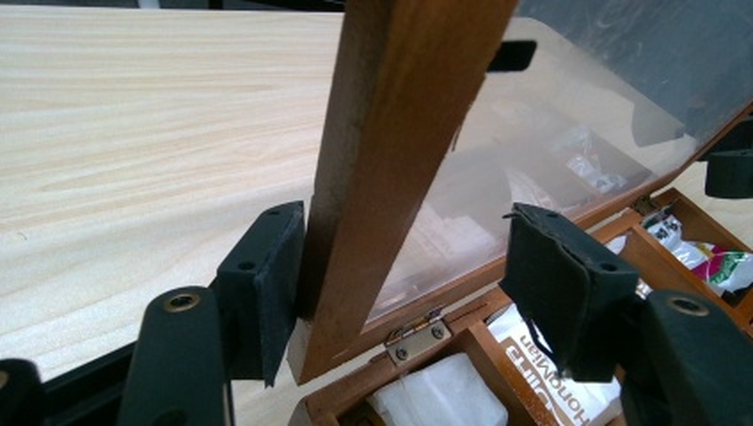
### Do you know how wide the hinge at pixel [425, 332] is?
1.0 centimetres or so.

